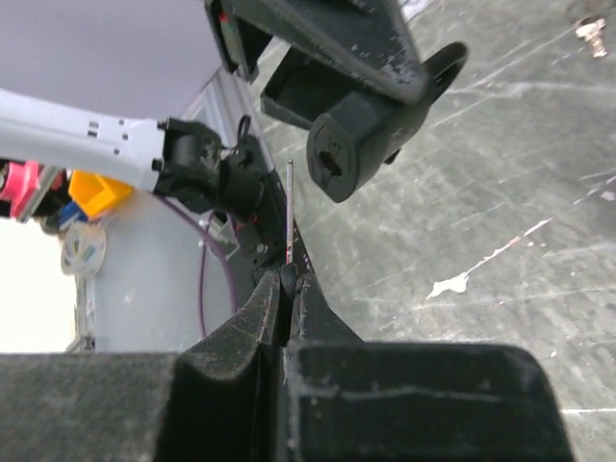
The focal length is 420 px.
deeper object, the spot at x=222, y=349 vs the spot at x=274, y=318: The spot at x=274, y=318.
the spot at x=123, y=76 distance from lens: 67.5 cm.
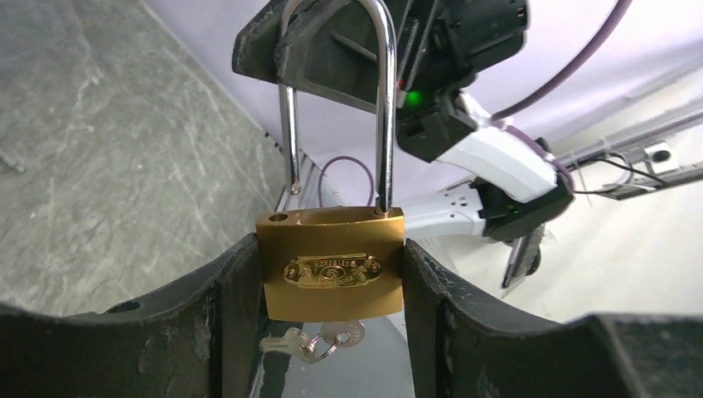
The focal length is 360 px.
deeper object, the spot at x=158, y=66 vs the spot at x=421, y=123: The spot at x=158, y=66.
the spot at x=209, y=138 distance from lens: 58.6 cm.
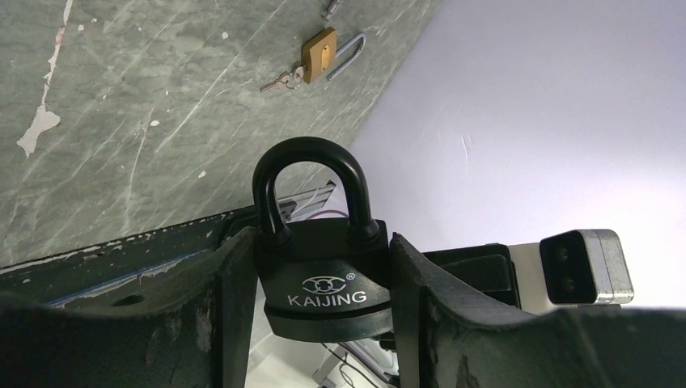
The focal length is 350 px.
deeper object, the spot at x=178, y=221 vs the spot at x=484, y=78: The spot at x=484, y=78.
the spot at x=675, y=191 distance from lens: 62.7 cm.
